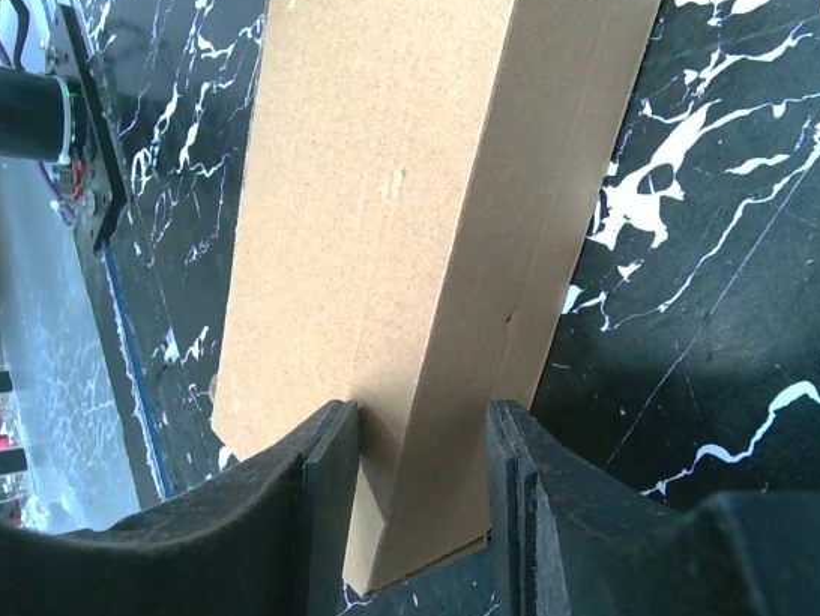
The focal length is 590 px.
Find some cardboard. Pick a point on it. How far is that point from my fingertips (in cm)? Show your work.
Where the fingertips would meet: at (422, 410), depth ≈ 14.9 cm
Cardboard: at (439, 116), depth ≈ 12.0 cm
Ahead = object depth - fingertip depth = 12.0 - 14.9 = -2.9 cm
Right of the fingertips ≈ 0.5 cm
Down from the fingertips ≈ -6.3 cm
Total distance = √(ahead² + right² + down²) = √((-2.9)² + 0.5² + (-6.3)²) = 7.0 cm
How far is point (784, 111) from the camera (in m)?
0.12
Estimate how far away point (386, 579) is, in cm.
15.3
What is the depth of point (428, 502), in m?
0.15
